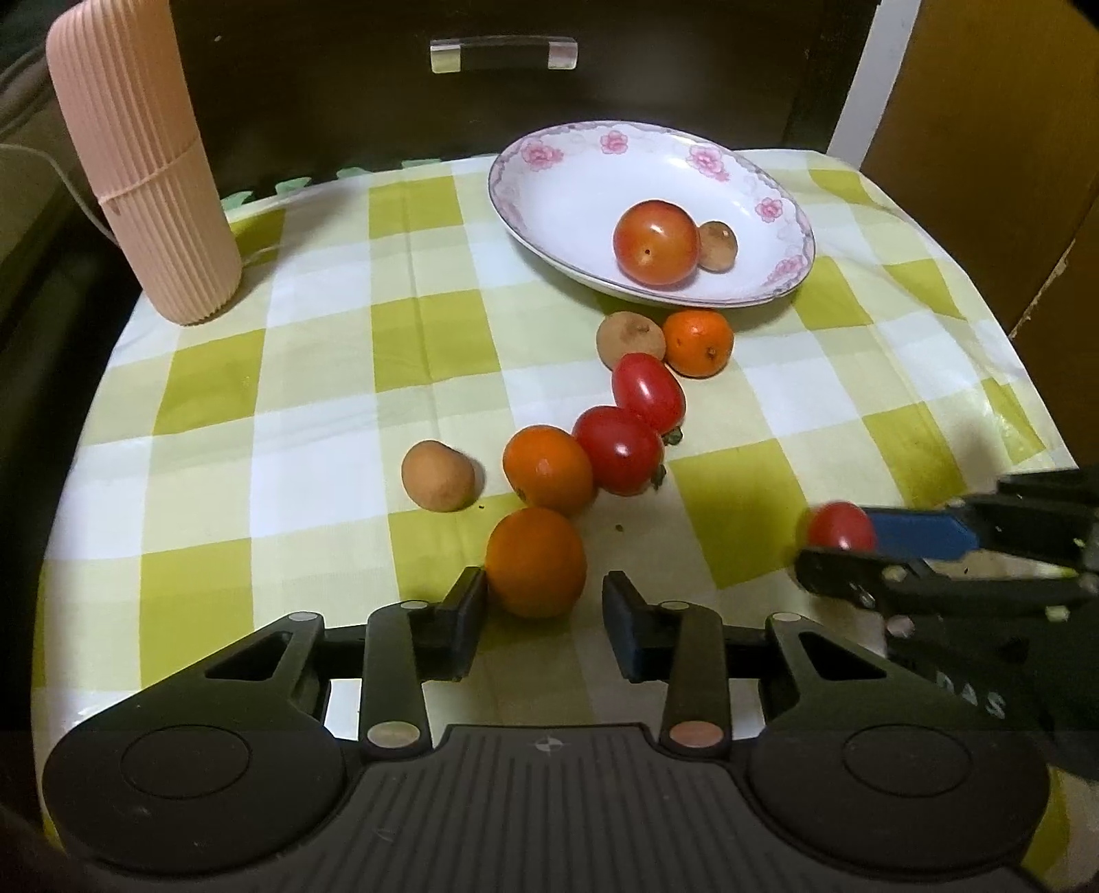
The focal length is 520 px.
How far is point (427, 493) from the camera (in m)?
0.176
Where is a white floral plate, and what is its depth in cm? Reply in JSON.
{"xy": [562, 184], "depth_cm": 28.5}
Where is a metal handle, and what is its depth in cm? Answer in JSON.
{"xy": [501, 51], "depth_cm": 23.7}
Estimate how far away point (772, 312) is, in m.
0.259
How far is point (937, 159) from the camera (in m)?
0.556
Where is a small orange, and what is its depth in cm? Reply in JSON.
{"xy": [547, 466], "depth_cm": 17.3}
